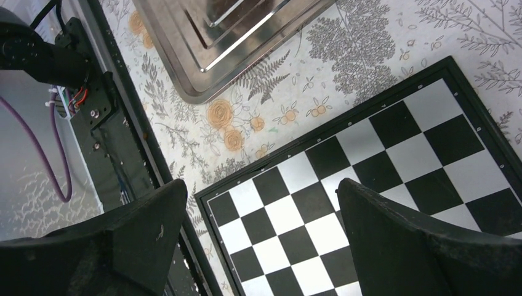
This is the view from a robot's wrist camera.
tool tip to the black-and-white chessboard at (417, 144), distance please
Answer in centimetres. 17.5 cm
